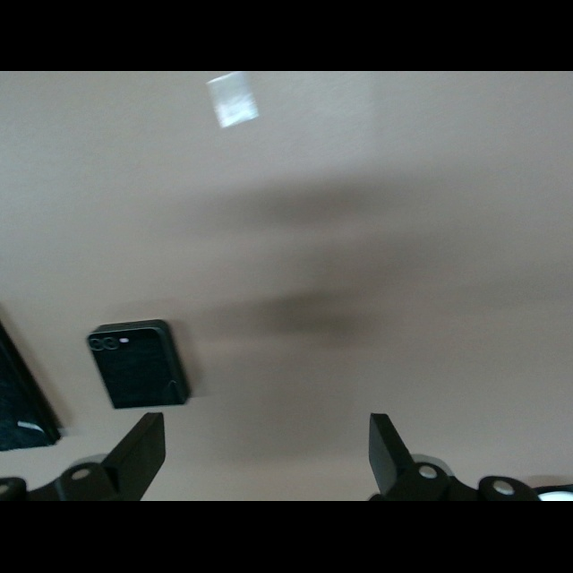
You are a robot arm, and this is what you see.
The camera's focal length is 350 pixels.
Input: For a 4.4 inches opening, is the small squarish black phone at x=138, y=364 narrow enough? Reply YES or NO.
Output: YES
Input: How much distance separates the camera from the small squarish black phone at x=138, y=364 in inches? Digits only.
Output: 12.1
